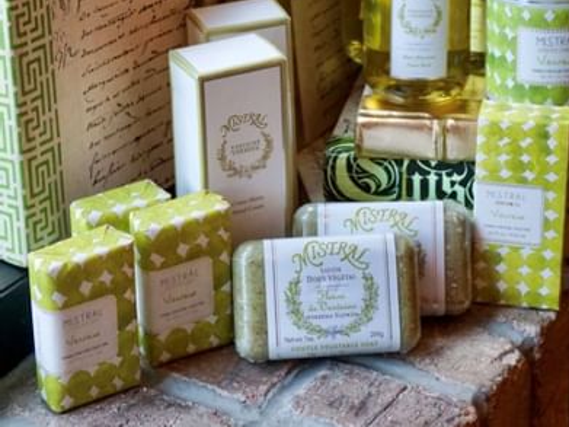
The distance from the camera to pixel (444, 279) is 1.3m.
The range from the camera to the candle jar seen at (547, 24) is 1.3m.
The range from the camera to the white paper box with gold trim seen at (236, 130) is 1.3m.
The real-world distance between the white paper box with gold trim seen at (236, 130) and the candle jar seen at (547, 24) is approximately 0.2m.
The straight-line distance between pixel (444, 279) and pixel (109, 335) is 0.2m.
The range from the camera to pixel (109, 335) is 1.2m.
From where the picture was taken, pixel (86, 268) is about 1.2m away.
